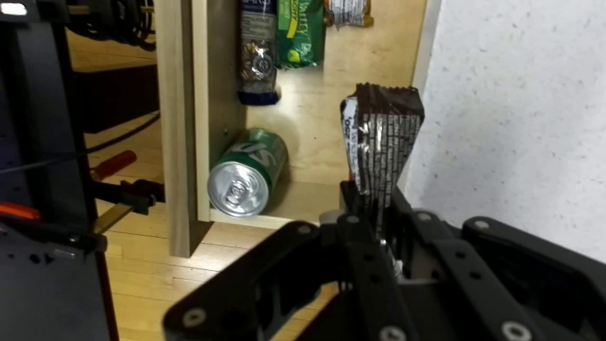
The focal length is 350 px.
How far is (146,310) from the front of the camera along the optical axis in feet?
4.693

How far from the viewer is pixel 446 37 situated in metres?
0.195

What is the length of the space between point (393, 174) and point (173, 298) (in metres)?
1.470

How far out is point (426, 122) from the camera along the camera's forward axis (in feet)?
0.697

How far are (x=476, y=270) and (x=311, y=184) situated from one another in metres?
0.311

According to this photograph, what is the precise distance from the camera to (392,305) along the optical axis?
0.250 ft

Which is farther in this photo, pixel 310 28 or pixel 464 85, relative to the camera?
pixel 310 28

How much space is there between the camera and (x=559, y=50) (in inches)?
7.57

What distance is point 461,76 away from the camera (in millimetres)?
201

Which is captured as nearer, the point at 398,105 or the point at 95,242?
the point at 398,105

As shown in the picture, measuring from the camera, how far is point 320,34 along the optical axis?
32.2 centimetres

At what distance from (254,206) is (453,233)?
0.661ft

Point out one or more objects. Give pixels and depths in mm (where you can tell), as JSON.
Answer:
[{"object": "green Sprite can", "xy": [246, 174], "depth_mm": 288}, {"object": "green wrapper", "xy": [299, 35], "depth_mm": 315}, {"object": "pulled-out wooden drawer", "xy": [303, 118], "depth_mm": 375}, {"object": "small packet", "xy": [350, 12]}, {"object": "dark blue wrapped bar", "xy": [258, 57], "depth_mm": 336}]

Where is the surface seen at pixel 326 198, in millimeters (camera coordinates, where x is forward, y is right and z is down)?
(367, 22, 34)

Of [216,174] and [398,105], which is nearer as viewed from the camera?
[398,105]

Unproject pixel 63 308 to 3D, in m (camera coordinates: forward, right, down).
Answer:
(0.382, -0.268, 0.156)

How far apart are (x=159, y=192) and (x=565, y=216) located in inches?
15.47

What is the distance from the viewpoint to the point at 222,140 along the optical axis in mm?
332
